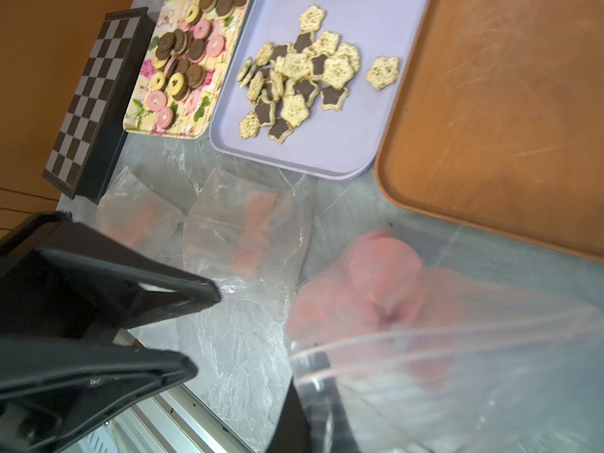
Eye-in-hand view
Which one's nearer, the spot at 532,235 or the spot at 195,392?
the spot at 532,235
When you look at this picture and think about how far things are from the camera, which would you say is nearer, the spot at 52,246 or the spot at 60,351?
the spot at 60,351
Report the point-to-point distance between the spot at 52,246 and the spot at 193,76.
315 mm
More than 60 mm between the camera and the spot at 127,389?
yes
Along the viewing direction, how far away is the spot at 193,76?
361 mm
